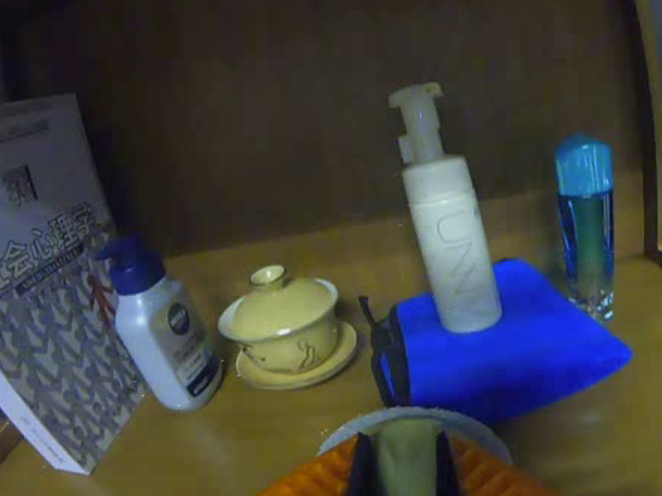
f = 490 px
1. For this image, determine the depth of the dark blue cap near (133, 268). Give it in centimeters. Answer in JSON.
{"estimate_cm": 28.2}
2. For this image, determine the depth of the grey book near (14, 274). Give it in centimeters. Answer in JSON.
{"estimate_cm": 24.5}
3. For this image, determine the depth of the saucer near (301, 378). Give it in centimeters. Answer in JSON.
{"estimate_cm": 30.1}
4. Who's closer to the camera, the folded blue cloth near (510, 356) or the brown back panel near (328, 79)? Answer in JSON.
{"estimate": "folded blue cloth"}
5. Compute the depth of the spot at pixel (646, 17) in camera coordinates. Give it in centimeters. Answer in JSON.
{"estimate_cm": 25.4}
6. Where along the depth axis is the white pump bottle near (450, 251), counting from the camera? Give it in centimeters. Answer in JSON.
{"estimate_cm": 29.3}
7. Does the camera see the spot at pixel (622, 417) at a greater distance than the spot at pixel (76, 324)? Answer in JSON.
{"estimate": false}
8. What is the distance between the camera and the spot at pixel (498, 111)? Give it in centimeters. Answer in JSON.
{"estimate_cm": 33.4}
